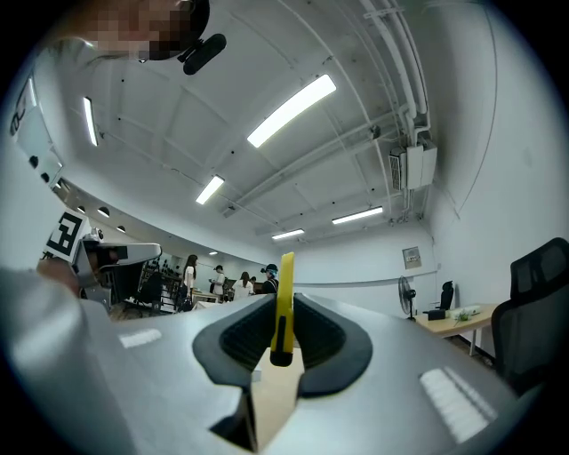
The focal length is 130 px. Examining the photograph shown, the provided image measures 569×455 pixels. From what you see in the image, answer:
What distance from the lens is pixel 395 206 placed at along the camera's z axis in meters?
3.103

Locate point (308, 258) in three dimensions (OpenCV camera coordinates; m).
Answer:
(0.938, 1.227, 5.116)

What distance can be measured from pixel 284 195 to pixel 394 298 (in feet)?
14.056

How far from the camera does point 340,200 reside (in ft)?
11.273

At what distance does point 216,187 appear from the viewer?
2.361m

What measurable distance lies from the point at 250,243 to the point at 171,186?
3.407 meters

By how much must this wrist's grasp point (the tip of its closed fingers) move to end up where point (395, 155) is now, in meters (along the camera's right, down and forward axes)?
(1.682, -1.146, 1.444)

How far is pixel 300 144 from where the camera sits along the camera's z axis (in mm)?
2294

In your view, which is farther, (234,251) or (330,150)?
(234,251)

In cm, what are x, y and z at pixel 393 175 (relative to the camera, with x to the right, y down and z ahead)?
(193.0, -91.6, 191.7)

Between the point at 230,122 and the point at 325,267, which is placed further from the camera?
the point at 325,267

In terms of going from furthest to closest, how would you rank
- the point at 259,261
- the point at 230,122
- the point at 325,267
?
the point at 259,261
the point at 325,267
the point at 230,122

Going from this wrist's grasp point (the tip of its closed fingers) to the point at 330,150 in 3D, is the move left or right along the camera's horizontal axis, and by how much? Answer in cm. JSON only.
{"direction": "right", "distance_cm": 87.2}

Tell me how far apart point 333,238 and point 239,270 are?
4.527 meters

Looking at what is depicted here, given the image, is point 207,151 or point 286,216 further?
point 286,216

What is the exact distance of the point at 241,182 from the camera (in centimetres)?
334.9

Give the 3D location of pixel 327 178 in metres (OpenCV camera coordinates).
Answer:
(0.969, -1.108, 2.869)

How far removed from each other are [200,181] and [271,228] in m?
2.924

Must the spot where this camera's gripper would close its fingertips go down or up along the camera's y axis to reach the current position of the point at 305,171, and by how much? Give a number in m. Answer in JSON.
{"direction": "up", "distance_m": 1.196}

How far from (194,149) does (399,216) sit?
574.2 cm

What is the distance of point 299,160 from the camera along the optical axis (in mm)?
2432

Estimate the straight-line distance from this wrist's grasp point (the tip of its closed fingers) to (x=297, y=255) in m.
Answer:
5.536

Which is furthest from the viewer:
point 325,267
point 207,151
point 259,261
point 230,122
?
point 259,261

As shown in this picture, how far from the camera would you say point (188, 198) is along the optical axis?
3.624m

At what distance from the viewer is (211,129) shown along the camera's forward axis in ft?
6.822

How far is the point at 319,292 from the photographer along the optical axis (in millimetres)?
4458

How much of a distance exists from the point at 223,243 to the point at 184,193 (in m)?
2.061
